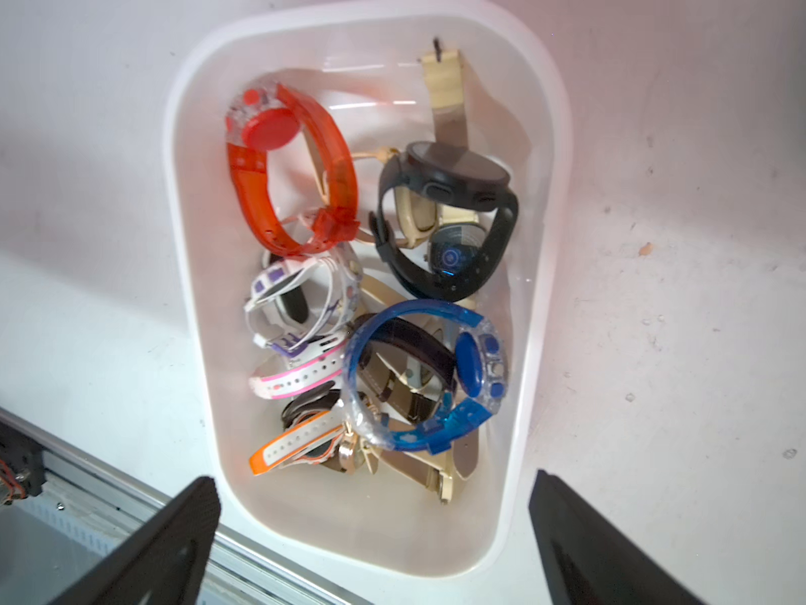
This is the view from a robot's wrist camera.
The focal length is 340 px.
In a horizontally flipped copy of this photo, which side of the blue watch at x=481, y=366 would the orange watch at x=272, y=110 be on: left or right?
Right.
Reading the photo right to left like a line of Arabic text, do you come to the orange watch at x=272, y=110 before or after the photo's centre?
After.
As seen from the camera, a string stretched from the blue watch at x=481, y=366 to the gripper would run in which direction, left or right?
Left.
If y grows downward from the top of the photo, does the blue watch at x=481, y=366 have a smaller y than the orange watch at x=272, y=110?
No.
